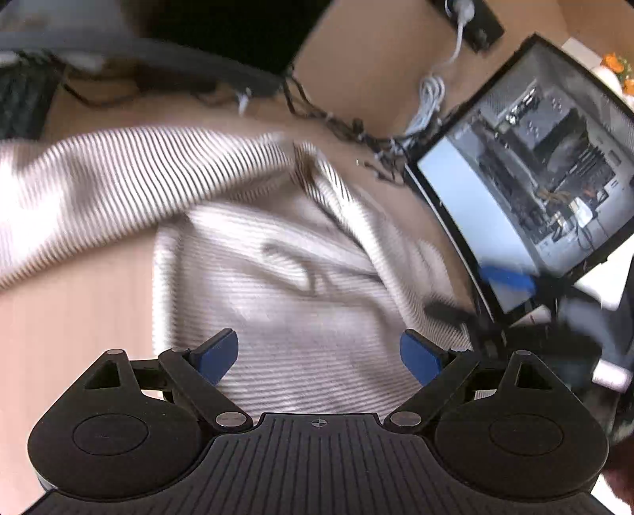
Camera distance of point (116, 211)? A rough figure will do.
roughly 16 centimeters
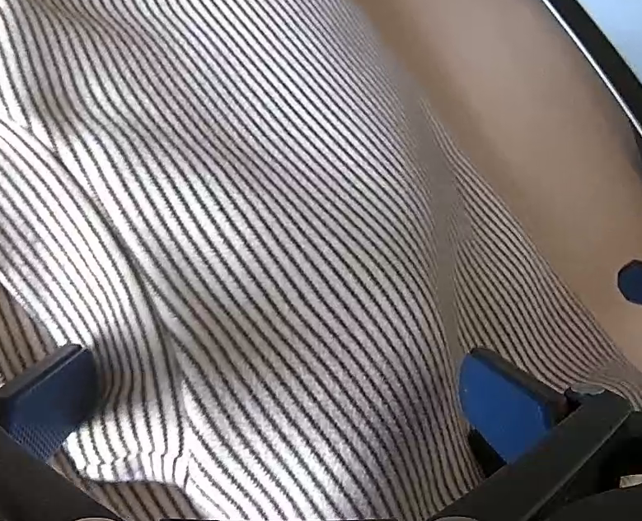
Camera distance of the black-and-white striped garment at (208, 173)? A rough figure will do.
roughly 16 centimeters
